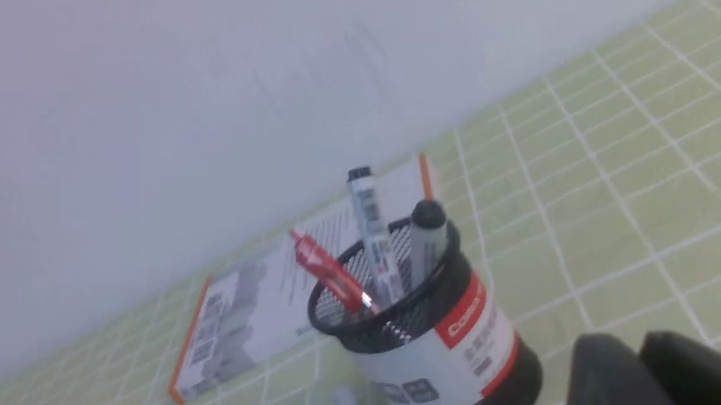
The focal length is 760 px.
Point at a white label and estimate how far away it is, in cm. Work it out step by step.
Pixel: (439, 373)
Opposite edges: (387, 396), (506, 317)
Size in the image = sqrt((506 - 387)^2 + (396 - 317)^2) = 143 px
Actual size ≈ 7.3 cm
Depth = focal length * actual size / size in the image = 760 * 7.3 / 143 = 38.8 cm
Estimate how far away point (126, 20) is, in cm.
74.2
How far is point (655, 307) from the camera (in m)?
0.404
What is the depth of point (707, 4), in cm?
65.2
